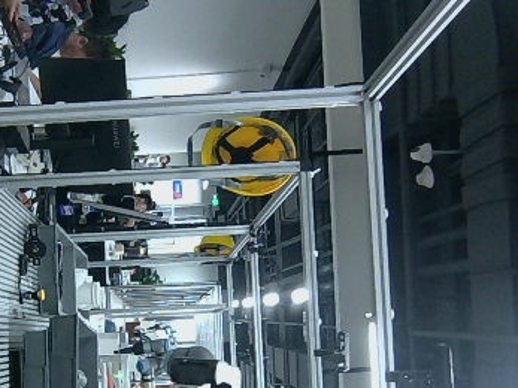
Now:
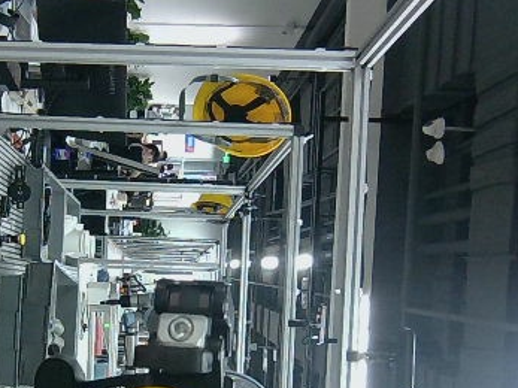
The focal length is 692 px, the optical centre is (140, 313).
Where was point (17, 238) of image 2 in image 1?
[36, 294]
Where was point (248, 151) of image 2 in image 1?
[257, 190]
